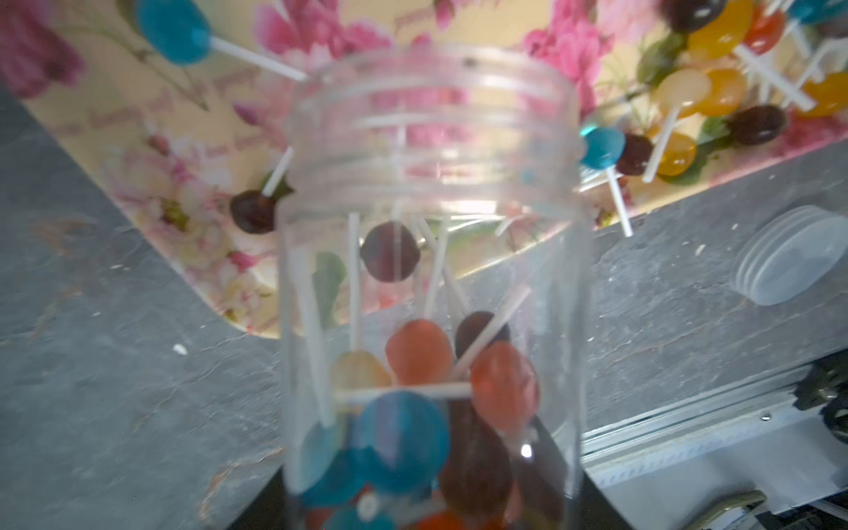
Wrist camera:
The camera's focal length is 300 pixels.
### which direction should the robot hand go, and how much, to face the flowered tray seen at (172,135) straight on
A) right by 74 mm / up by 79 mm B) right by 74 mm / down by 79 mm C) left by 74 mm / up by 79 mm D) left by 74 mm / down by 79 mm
C)

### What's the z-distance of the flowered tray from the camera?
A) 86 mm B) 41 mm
A)

